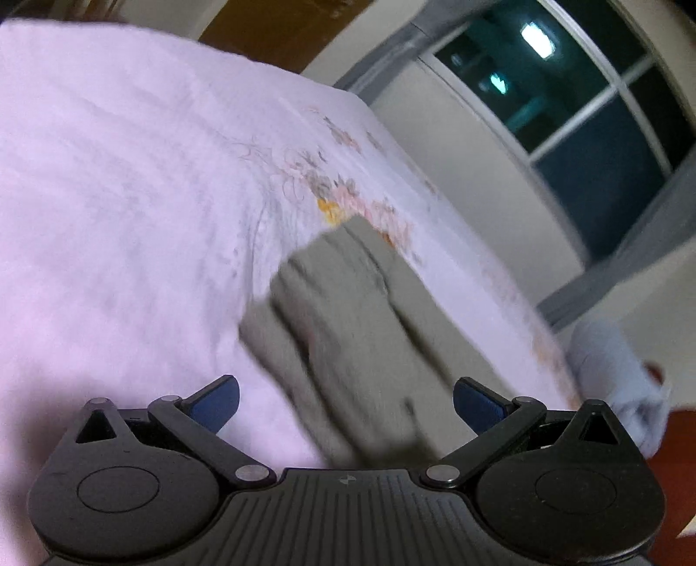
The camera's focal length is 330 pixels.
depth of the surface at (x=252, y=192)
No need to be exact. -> 22 cm
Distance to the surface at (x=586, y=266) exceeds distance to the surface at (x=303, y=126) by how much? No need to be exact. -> 117 cm
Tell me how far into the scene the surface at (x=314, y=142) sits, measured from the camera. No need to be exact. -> 41 cm
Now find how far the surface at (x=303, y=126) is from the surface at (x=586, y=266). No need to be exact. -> 191 cm
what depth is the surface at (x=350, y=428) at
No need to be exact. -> 14 cm
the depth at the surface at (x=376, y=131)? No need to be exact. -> 93 cm
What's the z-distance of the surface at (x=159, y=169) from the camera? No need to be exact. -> 16 cm
